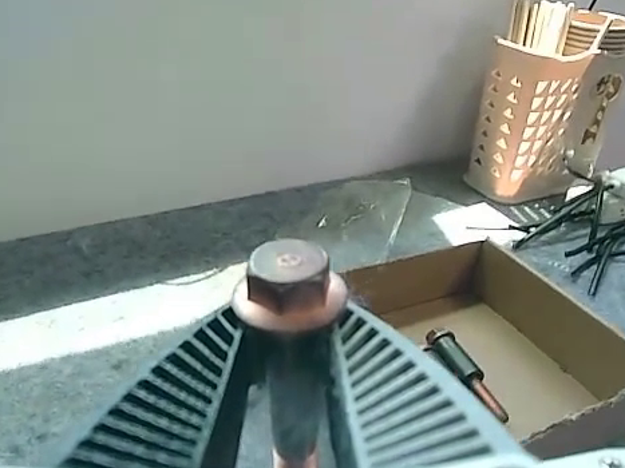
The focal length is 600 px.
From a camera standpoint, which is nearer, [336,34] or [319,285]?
[319,285]

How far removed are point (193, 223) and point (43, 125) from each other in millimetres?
148

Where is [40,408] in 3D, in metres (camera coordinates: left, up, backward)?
(0.154, -0.099, -0.347)

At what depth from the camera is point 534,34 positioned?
62.7cm

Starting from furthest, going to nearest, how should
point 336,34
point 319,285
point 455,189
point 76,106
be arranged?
1. point 455,189
2. point 336,34
3. point 76,106
4. point 319,285

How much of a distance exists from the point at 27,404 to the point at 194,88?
0.278m

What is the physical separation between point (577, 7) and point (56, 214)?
0.610m

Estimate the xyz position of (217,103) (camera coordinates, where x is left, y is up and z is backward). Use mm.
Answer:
(83, 114, -523)

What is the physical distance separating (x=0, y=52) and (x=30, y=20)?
0.031m

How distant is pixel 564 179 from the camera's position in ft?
2.170

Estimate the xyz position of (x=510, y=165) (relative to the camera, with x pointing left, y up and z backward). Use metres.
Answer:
(-0.200, 0.070, -0.610)

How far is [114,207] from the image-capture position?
0.524 meters

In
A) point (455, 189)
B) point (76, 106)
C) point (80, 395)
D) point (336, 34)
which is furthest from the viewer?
point (455, 189)

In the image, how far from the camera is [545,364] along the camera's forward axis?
1.366ft

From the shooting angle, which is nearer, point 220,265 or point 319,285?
point 319,285

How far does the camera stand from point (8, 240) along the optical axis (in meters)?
0.489

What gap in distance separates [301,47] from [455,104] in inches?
8.73

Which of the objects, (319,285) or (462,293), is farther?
(462,293)

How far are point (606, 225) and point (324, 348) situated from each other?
1.890 feet

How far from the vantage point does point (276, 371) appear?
11.4cm

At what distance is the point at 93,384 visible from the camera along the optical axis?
0.366 metres

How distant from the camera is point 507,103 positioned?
59.6 cm

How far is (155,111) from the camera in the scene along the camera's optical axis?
0.498 metres
